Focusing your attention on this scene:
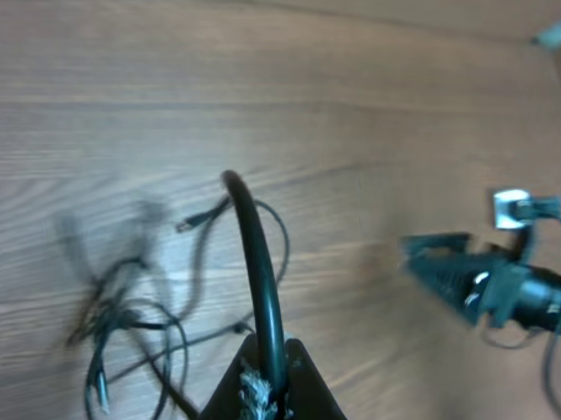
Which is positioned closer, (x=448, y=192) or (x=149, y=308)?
(x=149, y=308)

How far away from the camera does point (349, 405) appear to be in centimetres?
51.3

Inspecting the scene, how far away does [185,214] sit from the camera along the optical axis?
18.97 inches

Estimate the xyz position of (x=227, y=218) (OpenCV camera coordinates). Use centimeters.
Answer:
(-6.6, 1.1, 50.2)

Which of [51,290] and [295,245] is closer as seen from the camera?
[51,290]

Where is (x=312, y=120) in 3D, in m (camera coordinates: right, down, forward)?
(0.047, -0.132, 0.590)

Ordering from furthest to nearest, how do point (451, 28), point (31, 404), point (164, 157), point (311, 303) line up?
point (451, 28), point (311, 303), point (164, 157), point (31, 404)

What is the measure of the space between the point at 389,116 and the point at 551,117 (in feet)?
1.48

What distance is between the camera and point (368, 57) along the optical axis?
66.6 centimetres

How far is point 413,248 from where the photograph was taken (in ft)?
1.51

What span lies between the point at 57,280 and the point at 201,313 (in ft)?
0.51

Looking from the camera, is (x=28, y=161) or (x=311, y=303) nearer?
(x=28, y=161)

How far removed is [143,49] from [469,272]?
454 mm

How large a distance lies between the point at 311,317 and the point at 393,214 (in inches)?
8.29

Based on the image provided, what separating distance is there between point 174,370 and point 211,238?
0.506 ft

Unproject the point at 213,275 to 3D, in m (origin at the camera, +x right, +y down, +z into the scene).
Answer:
(-0.080, 0.078, 0.479)

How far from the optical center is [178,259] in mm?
466

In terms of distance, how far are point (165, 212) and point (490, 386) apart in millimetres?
557

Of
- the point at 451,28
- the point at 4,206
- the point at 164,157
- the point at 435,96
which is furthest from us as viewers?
the point at 451,28

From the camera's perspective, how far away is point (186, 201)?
0.48m

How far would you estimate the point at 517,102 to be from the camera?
81.5cm

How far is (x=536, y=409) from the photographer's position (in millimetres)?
647

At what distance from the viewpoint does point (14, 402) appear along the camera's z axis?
0.37 metres
